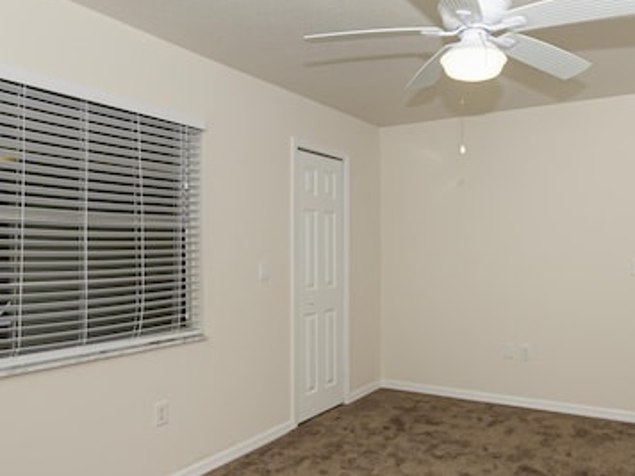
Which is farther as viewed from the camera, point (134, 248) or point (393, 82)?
point (393, 82)

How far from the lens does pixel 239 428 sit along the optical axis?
3539mm

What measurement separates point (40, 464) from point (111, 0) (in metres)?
2.07

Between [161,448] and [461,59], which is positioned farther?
[161,448]

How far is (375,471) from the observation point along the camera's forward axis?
3.13 metres

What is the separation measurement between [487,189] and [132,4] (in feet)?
9.44

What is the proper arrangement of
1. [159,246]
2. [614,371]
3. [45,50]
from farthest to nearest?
[614,371]
[159,246]
[45,50]

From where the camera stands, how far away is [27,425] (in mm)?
2527

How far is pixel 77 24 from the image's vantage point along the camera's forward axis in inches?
109

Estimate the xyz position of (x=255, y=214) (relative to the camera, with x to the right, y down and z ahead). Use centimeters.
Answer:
(-38, -15, 370)

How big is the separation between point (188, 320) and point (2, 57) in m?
1.56

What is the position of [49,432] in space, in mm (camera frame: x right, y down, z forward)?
(-1158, 862, 2597)

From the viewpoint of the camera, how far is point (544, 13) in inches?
70.1

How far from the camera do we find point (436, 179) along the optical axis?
4689mm

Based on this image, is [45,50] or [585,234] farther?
[585,234]

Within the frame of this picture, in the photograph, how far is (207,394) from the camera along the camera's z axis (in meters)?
3.35

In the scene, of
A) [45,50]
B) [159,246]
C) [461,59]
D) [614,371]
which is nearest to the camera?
[461,59]

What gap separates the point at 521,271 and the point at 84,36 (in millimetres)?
3280

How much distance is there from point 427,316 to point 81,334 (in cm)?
286

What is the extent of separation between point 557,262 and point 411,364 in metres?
1.60

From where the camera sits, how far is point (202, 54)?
3.33m

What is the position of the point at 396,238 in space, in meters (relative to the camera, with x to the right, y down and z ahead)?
(0.74, 0.00, 4.92)

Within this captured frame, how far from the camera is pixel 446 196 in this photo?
4.63 m
